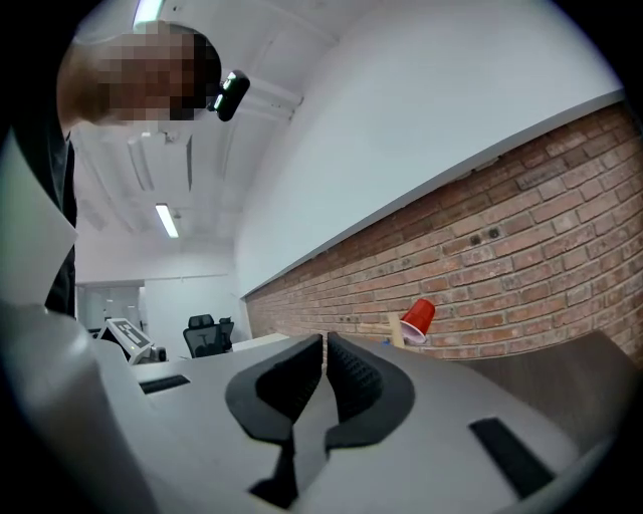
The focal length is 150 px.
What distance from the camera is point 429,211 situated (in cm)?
54.2

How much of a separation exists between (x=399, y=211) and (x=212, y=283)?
4343mm

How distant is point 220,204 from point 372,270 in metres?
3.237

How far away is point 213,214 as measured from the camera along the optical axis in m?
2.846

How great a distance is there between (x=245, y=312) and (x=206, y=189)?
3.078 meters

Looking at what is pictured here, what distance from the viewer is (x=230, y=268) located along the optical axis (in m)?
3.755

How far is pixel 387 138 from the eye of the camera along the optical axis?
50.8 centimetres

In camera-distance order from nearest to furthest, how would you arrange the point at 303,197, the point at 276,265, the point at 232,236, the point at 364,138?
1. the point at 364,138
2. the point at 303,197
3. the point at 276,265
4. the point at 232,236

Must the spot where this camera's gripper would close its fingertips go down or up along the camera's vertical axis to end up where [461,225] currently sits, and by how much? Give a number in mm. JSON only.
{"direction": "up", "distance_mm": 184}

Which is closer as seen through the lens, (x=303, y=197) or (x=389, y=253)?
(x=389, y=253)

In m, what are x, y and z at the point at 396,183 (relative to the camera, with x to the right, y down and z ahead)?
(0.269, -0.292, 0.509)

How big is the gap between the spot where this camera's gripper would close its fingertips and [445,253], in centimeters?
62.8

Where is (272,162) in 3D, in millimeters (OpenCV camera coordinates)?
(-600, -1122, 1509)

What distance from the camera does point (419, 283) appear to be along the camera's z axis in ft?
1.940

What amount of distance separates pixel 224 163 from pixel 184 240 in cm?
282.5

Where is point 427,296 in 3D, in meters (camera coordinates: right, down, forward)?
(0.432, 0.155, 0.563)

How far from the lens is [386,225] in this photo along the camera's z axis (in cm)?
70.6

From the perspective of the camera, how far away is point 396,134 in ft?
1.557

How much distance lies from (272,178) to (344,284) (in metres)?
1.374

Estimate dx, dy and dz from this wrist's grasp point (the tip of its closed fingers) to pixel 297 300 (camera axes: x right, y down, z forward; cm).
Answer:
(-25.7, 34.0, 131.8)

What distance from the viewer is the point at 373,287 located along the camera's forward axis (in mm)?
780

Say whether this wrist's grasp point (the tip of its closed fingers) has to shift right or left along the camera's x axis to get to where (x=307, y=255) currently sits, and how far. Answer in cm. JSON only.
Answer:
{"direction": "left", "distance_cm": 11.2}

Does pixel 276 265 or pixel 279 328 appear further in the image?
pixel 279 328

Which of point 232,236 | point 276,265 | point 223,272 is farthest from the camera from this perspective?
point 232,236

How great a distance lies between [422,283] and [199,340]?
247.3 centimetres

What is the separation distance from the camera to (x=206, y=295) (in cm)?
322.3

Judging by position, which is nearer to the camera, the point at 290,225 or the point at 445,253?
the point at 445,253
